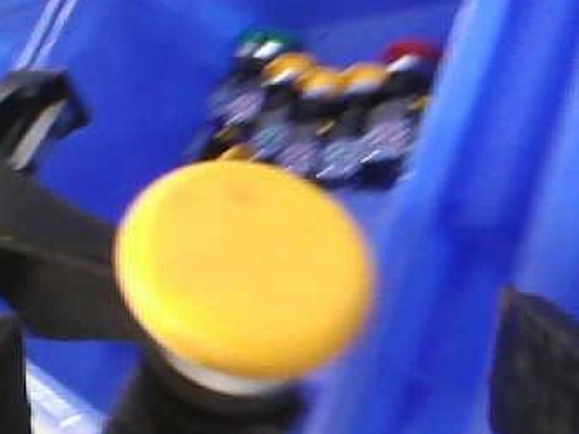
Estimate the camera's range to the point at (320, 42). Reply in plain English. Roughly 24.9 inches from the viewpoint.
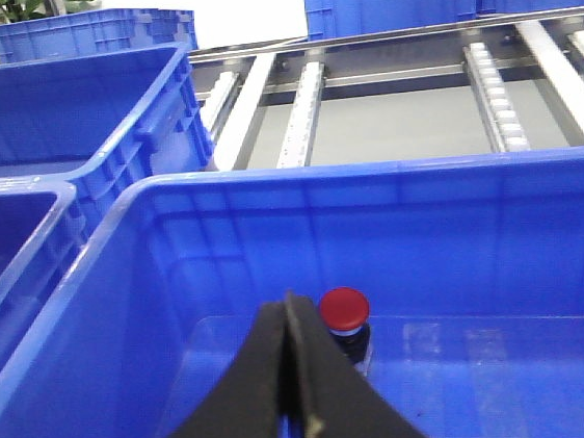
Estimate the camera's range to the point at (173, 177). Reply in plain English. Roughly 16.0 inches from the viewpoint.
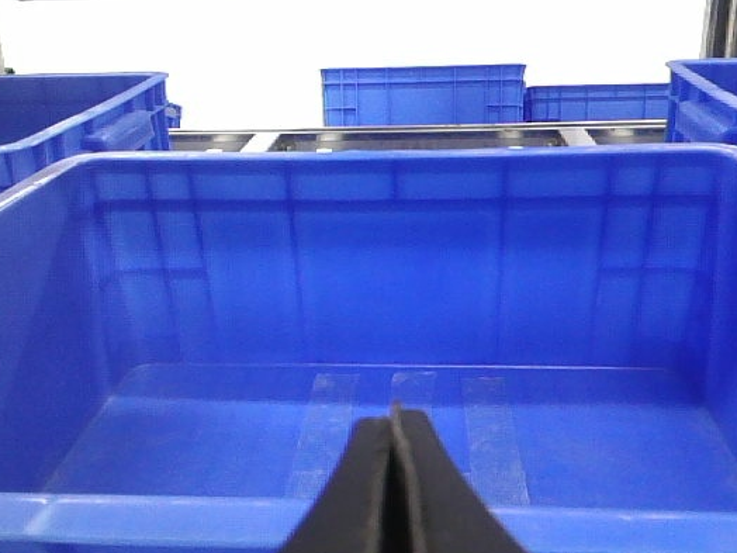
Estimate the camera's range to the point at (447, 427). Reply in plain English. Roughly 17.5 inches from the viewpoint.
